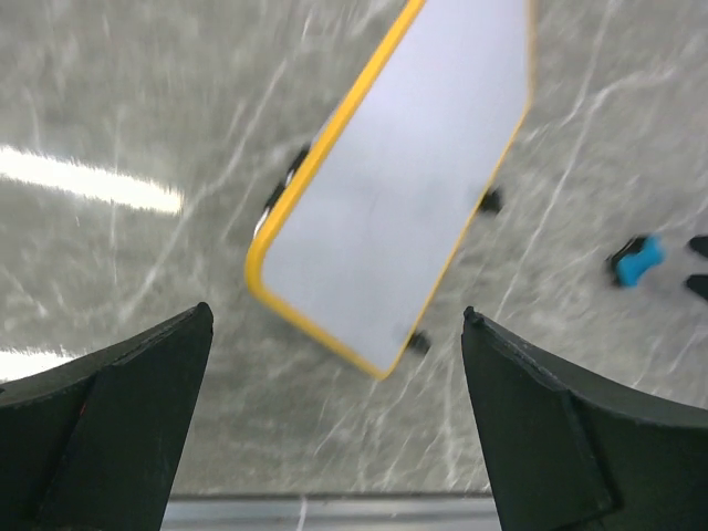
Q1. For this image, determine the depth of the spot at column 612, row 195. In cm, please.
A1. 48.8 cm

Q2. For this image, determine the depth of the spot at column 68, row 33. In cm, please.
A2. 28.4 cm

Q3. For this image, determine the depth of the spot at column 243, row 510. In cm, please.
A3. 32.5 cm

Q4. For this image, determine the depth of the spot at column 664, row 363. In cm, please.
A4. 52.2 cm

